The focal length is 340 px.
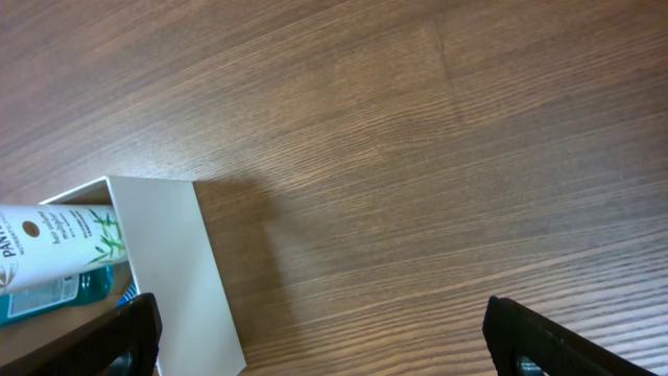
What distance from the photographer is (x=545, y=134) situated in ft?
0.898

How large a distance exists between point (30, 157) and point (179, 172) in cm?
19.2

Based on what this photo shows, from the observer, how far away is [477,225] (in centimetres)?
28.2

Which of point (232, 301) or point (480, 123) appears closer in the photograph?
point (480, 123)

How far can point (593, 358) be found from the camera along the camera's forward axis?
0.201 feet

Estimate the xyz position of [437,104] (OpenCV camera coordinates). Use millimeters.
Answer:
(92, -71, 292)

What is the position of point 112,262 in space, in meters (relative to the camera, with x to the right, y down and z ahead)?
(-0.176, 0.061, 0.270)

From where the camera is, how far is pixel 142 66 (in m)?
0.354

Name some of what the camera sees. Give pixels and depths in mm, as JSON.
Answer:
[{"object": "box", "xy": [171, 260], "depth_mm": 267}, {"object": "white tube", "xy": [52, 235], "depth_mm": 223}]

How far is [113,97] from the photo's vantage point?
0.360 m

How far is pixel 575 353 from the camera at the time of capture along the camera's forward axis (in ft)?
0.210

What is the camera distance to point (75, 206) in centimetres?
25.6

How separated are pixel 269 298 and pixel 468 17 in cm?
30.7

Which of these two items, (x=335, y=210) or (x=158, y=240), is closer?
(x=158, y=240)

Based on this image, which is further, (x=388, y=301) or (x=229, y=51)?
(x=229, y=51)

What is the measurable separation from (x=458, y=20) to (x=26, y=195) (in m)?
0.488

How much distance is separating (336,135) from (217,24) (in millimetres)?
168

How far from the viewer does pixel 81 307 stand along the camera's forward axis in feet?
1.173
